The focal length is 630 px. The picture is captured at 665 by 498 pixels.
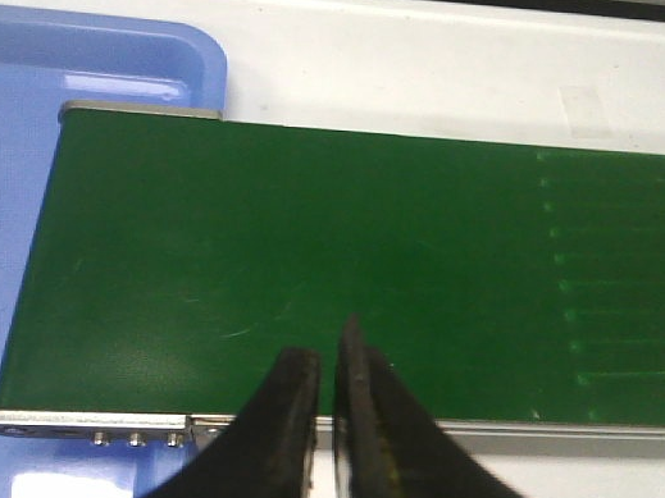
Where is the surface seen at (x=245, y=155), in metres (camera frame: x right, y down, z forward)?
(-0.043, -0.046, 0.311)

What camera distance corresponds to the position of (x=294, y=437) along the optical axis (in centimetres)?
8.3

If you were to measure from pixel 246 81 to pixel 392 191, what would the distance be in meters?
0.161

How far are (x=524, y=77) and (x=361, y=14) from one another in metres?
0.126

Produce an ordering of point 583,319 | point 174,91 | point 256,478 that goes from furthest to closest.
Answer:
point 174,91, point 583,319, point 256,478

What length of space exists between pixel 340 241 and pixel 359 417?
0.208 metres

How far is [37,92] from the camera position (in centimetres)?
38.9

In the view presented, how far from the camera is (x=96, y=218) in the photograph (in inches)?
11.30

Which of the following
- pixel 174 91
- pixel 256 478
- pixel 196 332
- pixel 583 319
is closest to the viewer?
pixel 256 478

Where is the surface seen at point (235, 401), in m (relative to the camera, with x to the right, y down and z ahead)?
(-0.039, 0.062, 0.256)

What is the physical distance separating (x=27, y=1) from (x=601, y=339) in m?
0.411

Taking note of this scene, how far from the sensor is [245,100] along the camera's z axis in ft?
1.346

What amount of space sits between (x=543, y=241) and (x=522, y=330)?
0.165 ft

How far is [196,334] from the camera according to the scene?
0.267 metres

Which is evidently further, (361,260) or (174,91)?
(174,91)

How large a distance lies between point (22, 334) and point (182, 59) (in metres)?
0.209

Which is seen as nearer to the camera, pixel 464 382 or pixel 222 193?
pixel 464 382

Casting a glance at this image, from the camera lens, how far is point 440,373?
0.272m

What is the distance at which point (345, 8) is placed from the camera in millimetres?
460

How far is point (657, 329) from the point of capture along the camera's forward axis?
293 mm

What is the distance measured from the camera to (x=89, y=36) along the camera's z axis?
0.384m

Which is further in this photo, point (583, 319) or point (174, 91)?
point (174, 91)

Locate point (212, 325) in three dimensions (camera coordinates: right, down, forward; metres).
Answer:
(-0.052, 0.033, 0.270)
